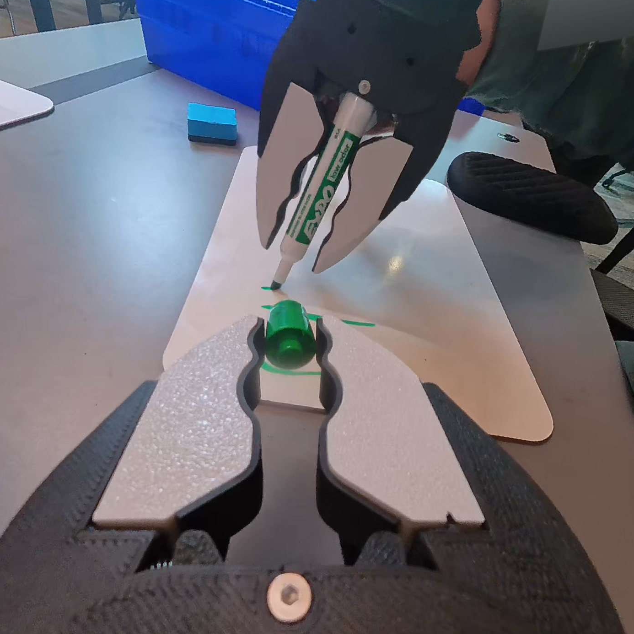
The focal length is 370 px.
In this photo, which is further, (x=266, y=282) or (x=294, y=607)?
(x=266, y=282)

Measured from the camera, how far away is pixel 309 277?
10.76 inches

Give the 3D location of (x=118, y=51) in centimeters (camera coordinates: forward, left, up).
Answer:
(54.9, 29.2, 38.5)

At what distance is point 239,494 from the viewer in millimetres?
66

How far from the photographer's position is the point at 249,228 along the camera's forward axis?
0.989ft

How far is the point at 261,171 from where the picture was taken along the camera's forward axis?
0.221 m

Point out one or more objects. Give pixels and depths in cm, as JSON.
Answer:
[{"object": "table", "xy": [43, 262], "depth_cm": 22.7}, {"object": "cap", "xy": [287, 336], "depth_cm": 12.4}, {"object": "bin", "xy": [214, 15], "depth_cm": 44.9}, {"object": "eraser", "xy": [211, 122], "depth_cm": 38.6}]

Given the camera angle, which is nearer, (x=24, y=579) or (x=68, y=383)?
(x=24, y=579)

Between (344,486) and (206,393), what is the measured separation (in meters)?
0.041

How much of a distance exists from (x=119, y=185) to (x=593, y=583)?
360 mm

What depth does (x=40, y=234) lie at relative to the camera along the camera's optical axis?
0.802ft

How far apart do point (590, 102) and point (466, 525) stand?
31.1 cm

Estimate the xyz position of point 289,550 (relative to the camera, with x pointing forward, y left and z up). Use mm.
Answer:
(145, 12, -97)

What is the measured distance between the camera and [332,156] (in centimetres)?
20.8

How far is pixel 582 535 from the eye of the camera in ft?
0.592

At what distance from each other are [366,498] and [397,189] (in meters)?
0.183

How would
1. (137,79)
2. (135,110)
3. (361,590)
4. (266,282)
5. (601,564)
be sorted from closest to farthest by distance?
1. (361,590)
2. (601,564)
3. (266,282)
4. (135,110)
5. (137,79)

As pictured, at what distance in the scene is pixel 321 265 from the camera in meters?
0.246
